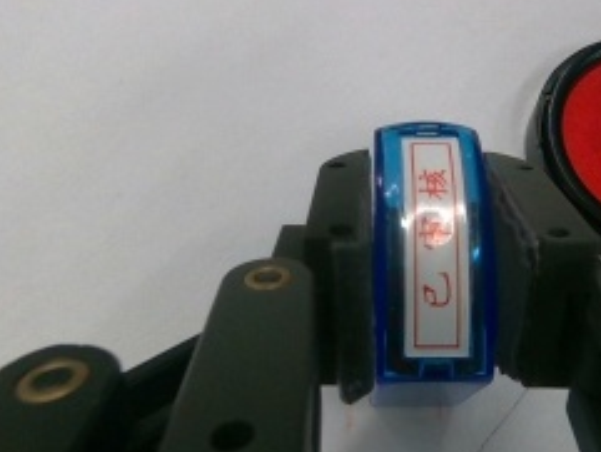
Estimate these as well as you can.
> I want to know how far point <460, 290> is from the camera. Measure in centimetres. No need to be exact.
Looks like 9 cm.
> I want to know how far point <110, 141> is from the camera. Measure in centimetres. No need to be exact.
Looks like 17 cm.
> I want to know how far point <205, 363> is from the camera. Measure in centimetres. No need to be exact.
Looks like 6 cm.
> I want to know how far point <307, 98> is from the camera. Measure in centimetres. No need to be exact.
Looks like 16 cm.
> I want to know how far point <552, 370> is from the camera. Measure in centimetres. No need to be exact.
Looks like 8 cm.
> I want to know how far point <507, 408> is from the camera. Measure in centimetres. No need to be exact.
Looks like 13 cm.
